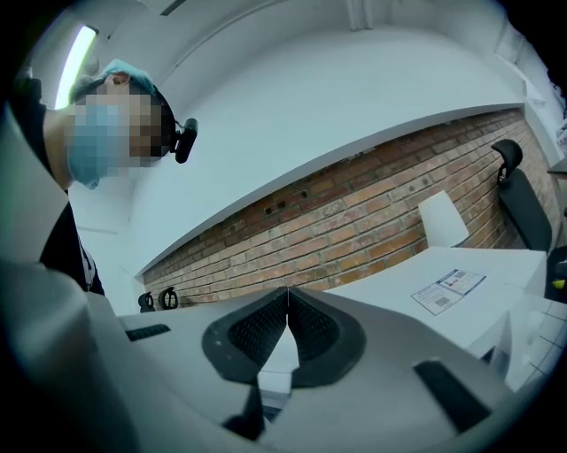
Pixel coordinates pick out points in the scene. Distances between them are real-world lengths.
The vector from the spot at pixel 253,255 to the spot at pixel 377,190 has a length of 65.5 cm.
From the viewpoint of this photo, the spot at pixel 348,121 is 43.1 cm away.
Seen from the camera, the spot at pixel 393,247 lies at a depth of 44.3 cm.
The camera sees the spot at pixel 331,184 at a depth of 56.9 cm.
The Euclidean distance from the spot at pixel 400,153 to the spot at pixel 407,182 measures 14.8 cm.
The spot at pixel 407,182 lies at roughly 44.8 cm from the camera.
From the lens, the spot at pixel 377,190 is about 49.4 cm away.
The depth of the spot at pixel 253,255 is 66.7 cm.
